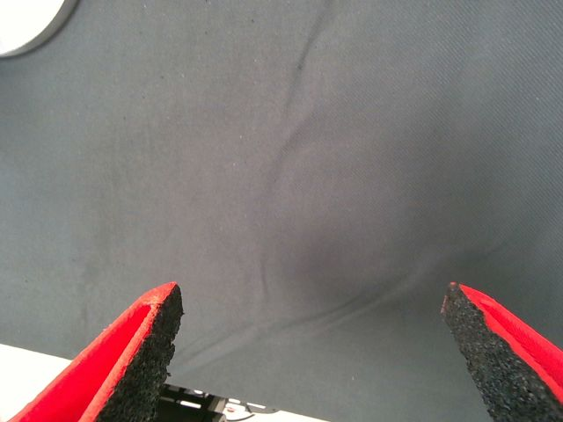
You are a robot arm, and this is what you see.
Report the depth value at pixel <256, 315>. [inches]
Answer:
8.0 inches
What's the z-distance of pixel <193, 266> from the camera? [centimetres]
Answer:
20.0 centimetres
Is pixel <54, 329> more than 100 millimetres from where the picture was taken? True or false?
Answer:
true
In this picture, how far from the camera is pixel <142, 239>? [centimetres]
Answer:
19.9 centimetres
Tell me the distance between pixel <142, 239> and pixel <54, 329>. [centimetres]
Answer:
10.2 centimetres
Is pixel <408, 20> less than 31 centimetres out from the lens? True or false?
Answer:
true
